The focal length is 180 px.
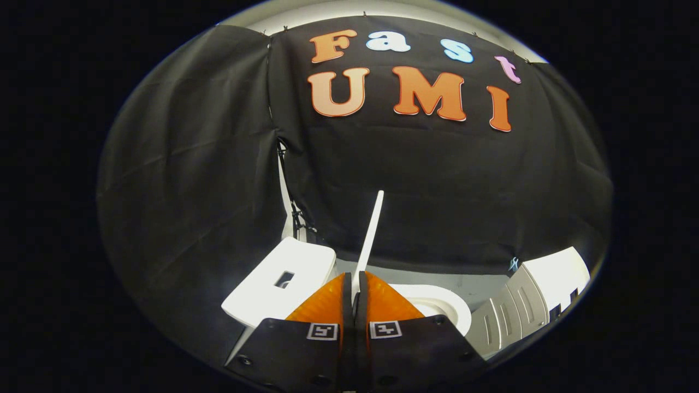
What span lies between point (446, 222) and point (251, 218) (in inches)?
47.02

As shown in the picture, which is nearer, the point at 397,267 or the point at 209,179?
the point at 209,179

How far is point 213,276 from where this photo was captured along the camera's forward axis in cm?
58.1

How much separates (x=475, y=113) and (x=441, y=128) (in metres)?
0.24

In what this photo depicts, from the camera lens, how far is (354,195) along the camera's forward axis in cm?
115.4

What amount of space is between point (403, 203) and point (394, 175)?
208 millimetres

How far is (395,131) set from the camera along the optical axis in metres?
0.86

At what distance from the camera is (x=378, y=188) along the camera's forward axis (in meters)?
1.07

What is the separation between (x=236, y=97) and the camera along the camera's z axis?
63.6 cm

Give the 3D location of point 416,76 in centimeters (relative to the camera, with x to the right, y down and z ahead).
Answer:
(32.3, -76.0, 65.6)

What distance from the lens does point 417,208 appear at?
3.427ft

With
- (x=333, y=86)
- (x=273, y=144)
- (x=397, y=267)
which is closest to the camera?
(x=333, y=86)

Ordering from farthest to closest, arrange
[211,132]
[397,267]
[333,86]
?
[397,267] → [333,86] → [211,132]

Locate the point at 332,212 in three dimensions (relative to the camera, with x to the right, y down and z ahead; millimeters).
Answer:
(-162, 68, 1308)

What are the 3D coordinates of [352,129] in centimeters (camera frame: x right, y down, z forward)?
(-1.3, -48.3, 92.6)

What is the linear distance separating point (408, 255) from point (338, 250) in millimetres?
586

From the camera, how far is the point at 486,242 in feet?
3.30

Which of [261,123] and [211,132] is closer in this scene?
[211,132]

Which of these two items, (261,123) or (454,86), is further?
(261,123)

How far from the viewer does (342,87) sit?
0.80 meters

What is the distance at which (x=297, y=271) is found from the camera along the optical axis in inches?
17.70

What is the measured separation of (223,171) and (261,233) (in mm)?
525

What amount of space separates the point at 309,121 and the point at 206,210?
83.0 cm
